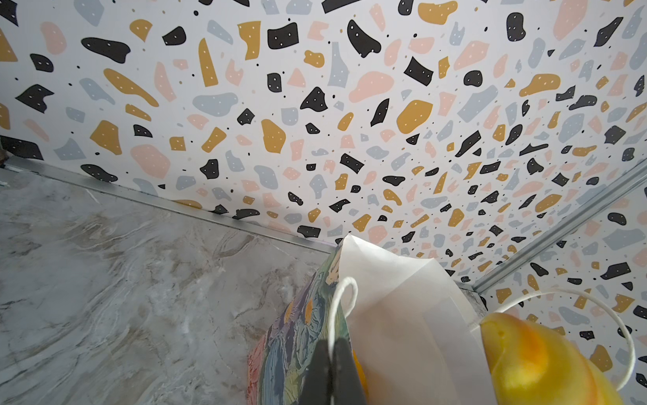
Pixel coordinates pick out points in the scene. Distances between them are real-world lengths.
The distance of pixel (538, 245) from pixel (524, 6) is about 66.3 centimeters.
Measured point to point, pixel (336, 28) and pixel (134, 170) are 39.7 centimeters apart.
The distance from the camera to pixel (218, 165) is 47.8 centimeters.
